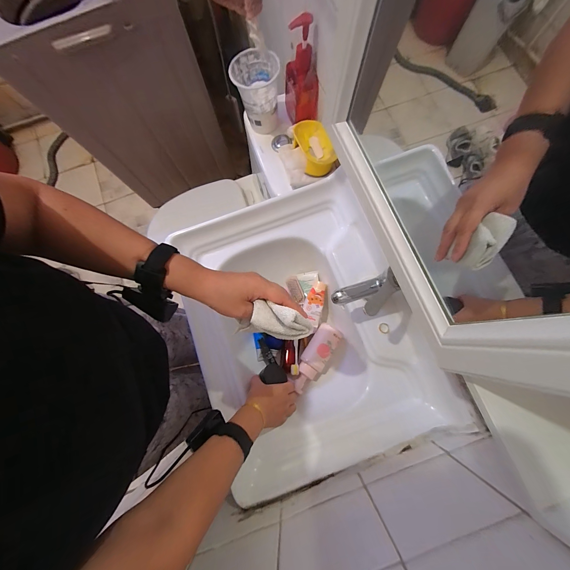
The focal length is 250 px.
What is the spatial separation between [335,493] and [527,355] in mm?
421

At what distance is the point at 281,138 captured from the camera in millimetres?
729

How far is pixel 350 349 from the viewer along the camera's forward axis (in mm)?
656

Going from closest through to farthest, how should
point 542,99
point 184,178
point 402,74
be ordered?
1. point 542,99
2. point 184,178
3. point 402,74

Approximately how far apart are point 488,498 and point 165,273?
1.653ft

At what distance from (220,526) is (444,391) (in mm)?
500

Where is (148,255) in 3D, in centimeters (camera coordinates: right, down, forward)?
(-17.4, -3.7, 32.3)

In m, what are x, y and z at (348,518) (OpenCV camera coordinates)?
(0.094, 0.346, 0.377)

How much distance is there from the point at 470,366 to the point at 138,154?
1307mm

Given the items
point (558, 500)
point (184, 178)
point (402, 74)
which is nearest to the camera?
point (558, 500)

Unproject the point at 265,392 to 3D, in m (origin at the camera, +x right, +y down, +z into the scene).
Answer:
(-0.039, 0.219, 0.518)

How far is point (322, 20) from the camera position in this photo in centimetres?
51.2

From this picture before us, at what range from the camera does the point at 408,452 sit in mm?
481

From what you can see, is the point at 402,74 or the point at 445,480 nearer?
the point at 445,480

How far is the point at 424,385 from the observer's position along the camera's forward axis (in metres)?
0.53

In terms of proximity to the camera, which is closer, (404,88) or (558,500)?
(558,500)

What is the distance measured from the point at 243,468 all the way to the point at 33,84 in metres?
1.15

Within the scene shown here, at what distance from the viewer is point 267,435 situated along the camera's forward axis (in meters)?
0.55

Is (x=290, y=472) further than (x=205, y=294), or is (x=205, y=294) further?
(x=290, y=472)

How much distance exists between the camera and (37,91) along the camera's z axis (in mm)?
737

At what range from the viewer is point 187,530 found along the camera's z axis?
27.6cm

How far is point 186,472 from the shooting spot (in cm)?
33.6

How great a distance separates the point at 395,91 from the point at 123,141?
5.504 ft
